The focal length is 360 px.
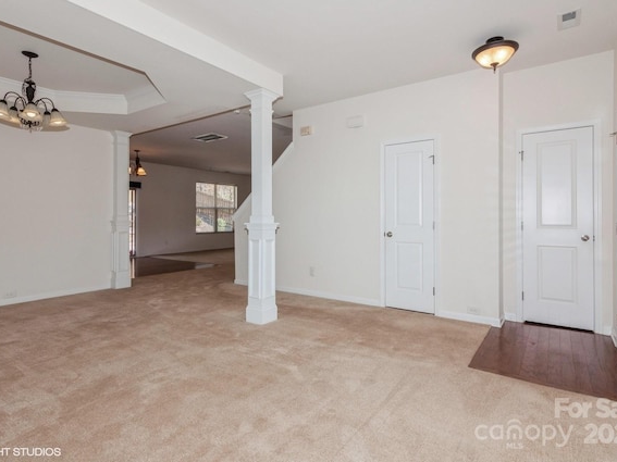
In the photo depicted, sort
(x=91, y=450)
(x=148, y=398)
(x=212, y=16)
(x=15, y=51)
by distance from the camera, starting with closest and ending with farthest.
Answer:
(x=91, y=450) → (x=148, y=398) → (x=212, y=16) → (x=15, y=51)

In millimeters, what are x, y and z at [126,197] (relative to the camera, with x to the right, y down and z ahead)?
(-3108, -578, 6217)

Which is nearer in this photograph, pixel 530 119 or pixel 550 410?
pixel 550 410

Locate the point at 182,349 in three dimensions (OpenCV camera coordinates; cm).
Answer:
(-111, 105, 319)

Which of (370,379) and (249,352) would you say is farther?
(249,352)

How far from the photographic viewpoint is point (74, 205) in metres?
5.71

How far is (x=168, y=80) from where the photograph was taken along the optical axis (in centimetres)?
372

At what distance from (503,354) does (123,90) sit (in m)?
5.41

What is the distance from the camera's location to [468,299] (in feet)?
13.1

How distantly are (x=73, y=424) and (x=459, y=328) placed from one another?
3.35 meters

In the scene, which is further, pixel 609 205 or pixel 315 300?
pixel 315 300

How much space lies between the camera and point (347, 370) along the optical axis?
2.72 meters

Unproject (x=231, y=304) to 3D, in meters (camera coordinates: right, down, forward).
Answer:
(-1.03, 0.99, 4.81)

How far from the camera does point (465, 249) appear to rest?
13.1ft

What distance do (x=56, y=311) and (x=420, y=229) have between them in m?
4.66

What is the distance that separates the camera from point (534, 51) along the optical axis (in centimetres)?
342

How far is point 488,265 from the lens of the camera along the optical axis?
12.6 ft

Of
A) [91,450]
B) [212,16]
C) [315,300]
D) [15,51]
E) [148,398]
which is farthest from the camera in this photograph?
[315,300]

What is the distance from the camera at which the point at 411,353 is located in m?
3.03

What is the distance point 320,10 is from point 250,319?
3.06m

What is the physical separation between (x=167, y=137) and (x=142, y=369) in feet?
19.7

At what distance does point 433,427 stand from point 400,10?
9.70 feet

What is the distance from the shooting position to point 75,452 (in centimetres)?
181
